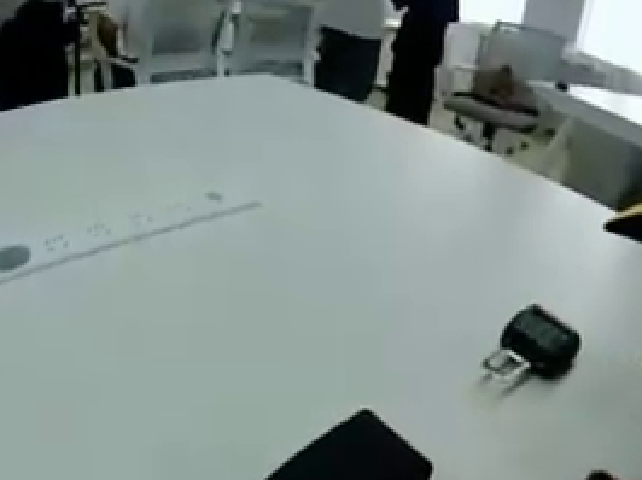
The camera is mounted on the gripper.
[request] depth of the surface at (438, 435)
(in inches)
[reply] 10.7
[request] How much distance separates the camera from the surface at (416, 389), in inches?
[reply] 12.0
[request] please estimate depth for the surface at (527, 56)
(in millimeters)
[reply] 2653
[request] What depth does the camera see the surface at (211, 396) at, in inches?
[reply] 11.0
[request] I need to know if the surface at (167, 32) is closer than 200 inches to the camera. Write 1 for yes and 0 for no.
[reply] 1
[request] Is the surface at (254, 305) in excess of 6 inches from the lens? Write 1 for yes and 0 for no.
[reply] 1
